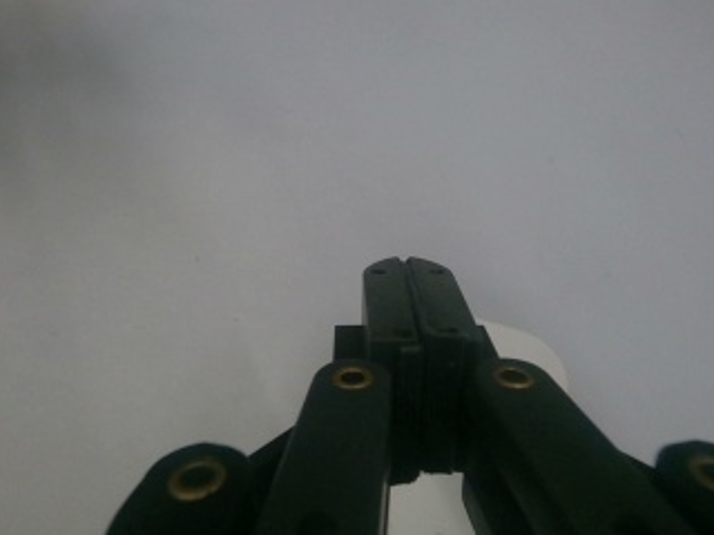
(1) Camera distance of the strip @ (525, 342)?
Solution: 6 inches.
(2) Using depth, how far is the strip @ (525, 342) from the spot at pixel (12, 397)?
Solution: 7 inches.
(3) the depth at the spot at pixel (12, 397)?
Solution: 7 inches.
(4) So how far is the spot at pixel (623, 110) from the spot at pixel (313, 346)?
Solution: 9 inches.
(5) Tell me the distance from the camera to the spot at pixel (313, 346).
Solution: 7 inches.
(6) Checking: how far is the spot at pixel (163, 183) from my camera right now?
Solution: 9 inches.
(7) At what distance from the camera does the spot at pixel (262, 259) appear?
Solution: 8 inches.
(8) Compare the spot at pixel (503, 337) with the spot at pixel (512, 203): which one is closer to the camera?
Solution: The spot at pixel (503, 337).
